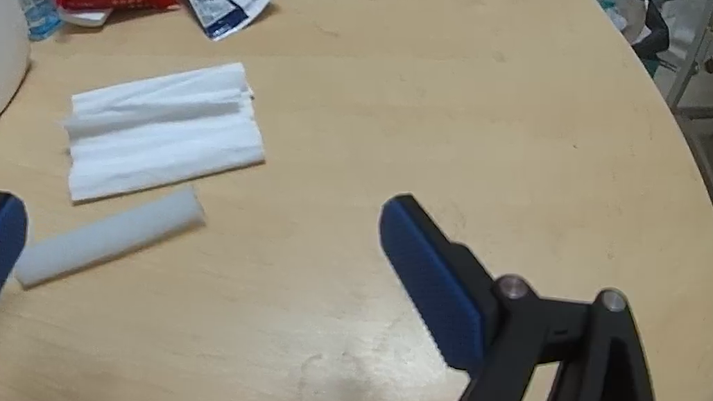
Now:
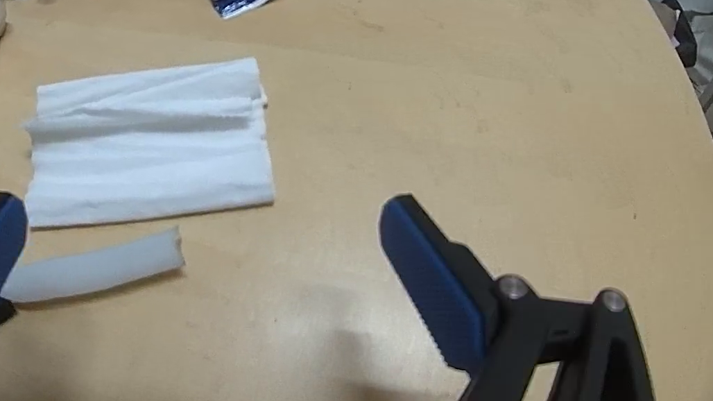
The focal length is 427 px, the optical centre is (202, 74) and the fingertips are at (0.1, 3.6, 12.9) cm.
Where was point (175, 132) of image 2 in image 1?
[182, 120]
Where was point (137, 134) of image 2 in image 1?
[153, 125]
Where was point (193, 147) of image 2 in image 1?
[198, 129]
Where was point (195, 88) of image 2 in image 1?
[196, 86]
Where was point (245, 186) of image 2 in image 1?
[241, 149]
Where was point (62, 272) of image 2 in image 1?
[105, 233]
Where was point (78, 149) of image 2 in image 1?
[107, 140]
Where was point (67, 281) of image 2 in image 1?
[110, 239]
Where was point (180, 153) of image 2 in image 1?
[188, 134]
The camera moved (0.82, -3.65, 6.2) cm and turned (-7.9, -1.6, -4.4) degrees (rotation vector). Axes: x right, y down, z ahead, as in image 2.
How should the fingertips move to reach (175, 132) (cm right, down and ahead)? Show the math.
Same point in image 1: (182, 120)
Lens distortion: small
With the camera's turn undone = (182, 120) rotated by (7.9, 1.6, 4.4) degrees = (193, 60)
Shift in y = 60 - 132 = -72 px
Pixels from centre = 60 - 74 = -14 px
Depth = (focal length × move down - pixels from centre × move ahead) / shift = (427 × (-3.65) - (-14) × 6.2) / (-72) = (-1558.55 - (-86.8)) / (-72) = -1471.75 / (-72) = 20.4 cm
Right of the camera = (x - centre x) × depth / focal length = (175 - 202) × 20.4 / 427 = -1.3 cm
Down from the camera = (y - centre y) × depth / focal length = (132 - 74) × 20.4 / 427 = 2.8 cm
Offset = (right, down, depth) - fingertips = (-1.3, 2.8, 20.4) - (0.1, 3.6, 12.9) = (-1.4, -0.8, 7.5) cm
Between the fingers? no
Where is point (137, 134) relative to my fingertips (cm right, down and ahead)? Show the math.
Same point in image 1: (153, 125)
Lens distortion: small
With the camera's turn undone = (153, 125) rotated by (7.9, 1.6, 4.4) degrees = (164, 62)
Shift in y = 62 - 134 = -72 px
Pixels from centre = 62 - 74 = -12 px
Depth = (focal length × move down - pixels from centre × move ahead) / shift = (427 × (-3.65) - (-12) × 6.2) / (-72) = (-1558.55 - (-74.4)) / (-72) = -1484.15 / (-72) = 20.6 cm
Right of the camera = (x - centre x) × depth / focal length = (137 - 202) × 20.6 / 427 = -3.1 cm
Down from the camera = (y - centre y) × depth / focal length = (134 - 74) × 20.6 / 427 = 2.9 cm
Offset = (right, down, depth) - fingertips = (-3.1, 2.9, 20.6) - (0.1, 3.6, 12.9) = (-3.2, -0.7, 7.7) cm
Between the fingers? no
